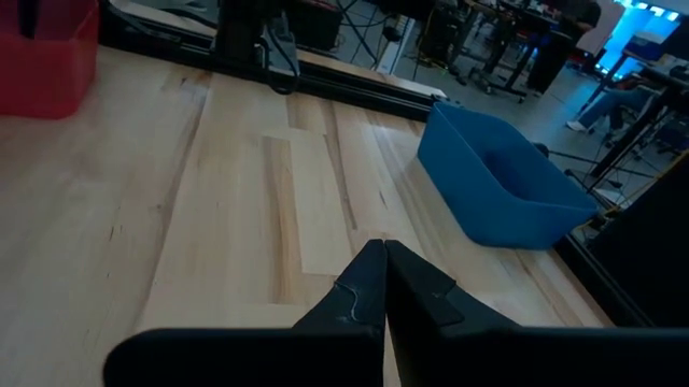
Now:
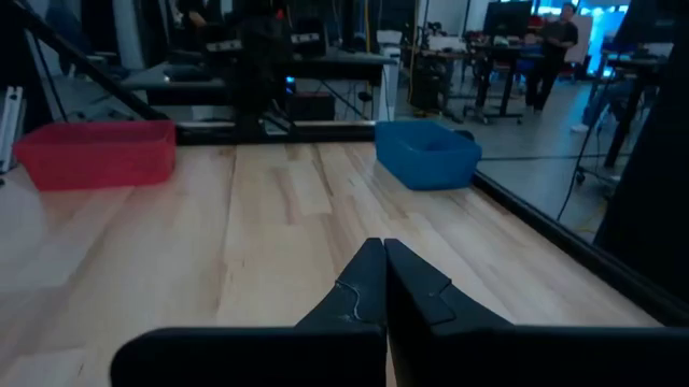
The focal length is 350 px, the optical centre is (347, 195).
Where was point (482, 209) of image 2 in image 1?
[573, 305]
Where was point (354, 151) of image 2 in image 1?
[386, 132]
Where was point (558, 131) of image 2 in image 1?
[551, 121]
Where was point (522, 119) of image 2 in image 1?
[524, 99]
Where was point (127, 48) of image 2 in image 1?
out of view
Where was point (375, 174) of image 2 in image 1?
[416, 188]
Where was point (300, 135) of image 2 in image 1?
[312, 83]
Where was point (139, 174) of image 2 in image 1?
[1, 101]
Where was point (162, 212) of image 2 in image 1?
[21, 212]
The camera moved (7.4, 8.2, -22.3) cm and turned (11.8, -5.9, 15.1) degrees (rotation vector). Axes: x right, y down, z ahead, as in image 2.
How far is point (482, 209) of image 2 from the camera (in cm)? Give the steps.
Same point in image 1: (573, 305)
Lens distortion: small
With the camera's turn undone = (573, 305) rotated by (-11.8, 5.9, -15.1) degrees = (684, 322)
Parallax in x = 684 - 482 = 202 px
Pixels from centre = 684 - 347 = 337 px
Depth = (focal length × move right - pixels from centre × move ahead) / parallax = (350 × 7.4 - 337 × (-22.3)) / 202 = (2590 - (-7515.1)) / 202 = 10105.1 / 202 = 50.0 cm
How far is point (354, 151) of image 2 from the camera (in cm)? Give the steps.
Same point in image 1: (386, 132)
Lens distortion: small
With the camera's turn undone = (386, 132) rotated by (-11.8, 5.9, -15.1) degrees = (413, 191)
Parallax in x = 413 - 354 = 59 px
Pixels from centre = 413 - 347 = 66 px
Depth = (focal length × move right - pixels from centre × move ahead) / parallax = (350 × 7.4 - 66 × (-22.3)) / 59 = (2590 - (-1471.8)) / 59 = 4061.8 / 59 = 68.8 cm
